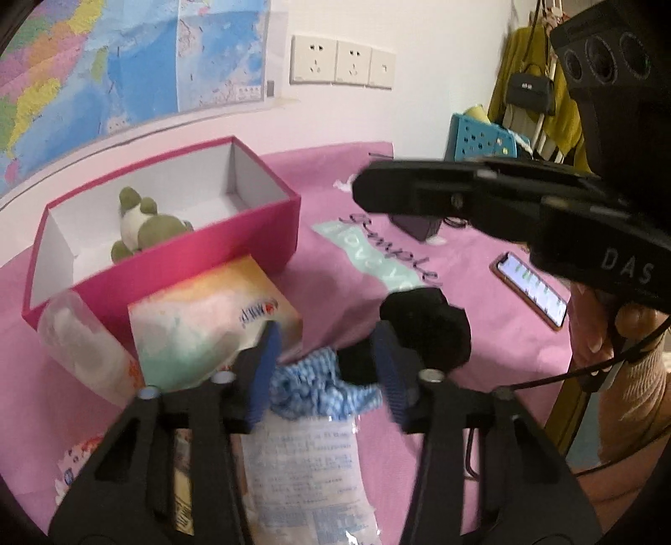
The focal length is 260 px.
the printed plastic packet at column 302, row 469 depth (centimeters): 12.7
the phone at column 530, row 289 depth (centimeters): 28.4
the blue checked scrunchie at column 318, row 390 depth (centimeters): 16.3
